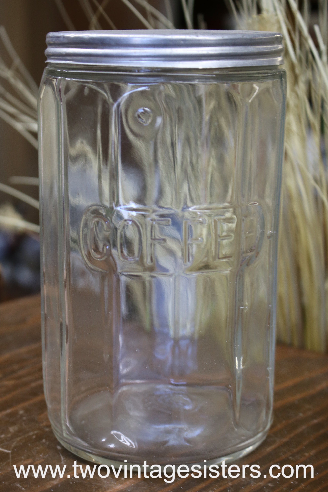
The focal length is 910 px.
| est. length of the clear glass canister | 9 in |
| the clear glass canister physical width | 5 in |
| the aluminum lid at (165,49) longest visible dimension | 4 in |
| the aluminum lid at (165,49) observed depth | 16 in |
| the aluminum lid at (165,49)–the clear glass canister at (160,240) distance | 4 in |
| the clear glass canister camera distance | 18 in |
